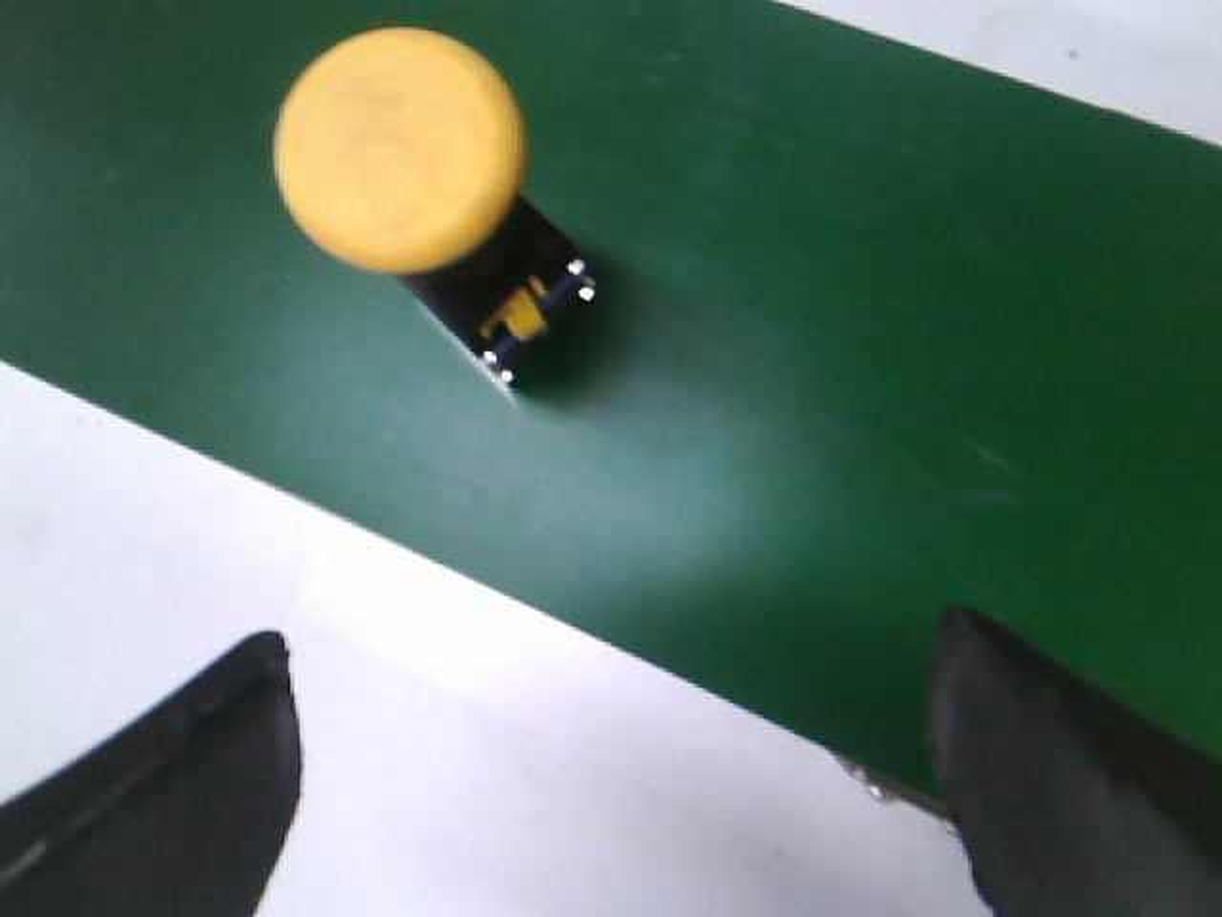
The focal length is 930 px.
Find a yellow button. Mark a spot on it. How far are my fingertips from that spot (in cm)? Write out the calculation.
Where the fingertips would meet: at (623, 692), depth ~ 11.7 cm
Yellow button: at (401, 132), depth ~ 13.9 cm
Forward = object depth - fingertip depth = 13.9 - 11.7 = 2.2 cm
Right of the fingertips ~ -3.3 cm
Down from the fingertips ~ -7.7 cm
Total distance = sqrt(forward**2 + right**2 + down**2) = sqrt(2.2**2 + (-3.3)**2 + (-7.7)**2) = 8.7 cm
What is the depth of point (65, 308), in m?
0.225
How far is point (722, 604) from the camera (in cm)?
20.0
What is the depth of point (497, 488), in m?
0.209
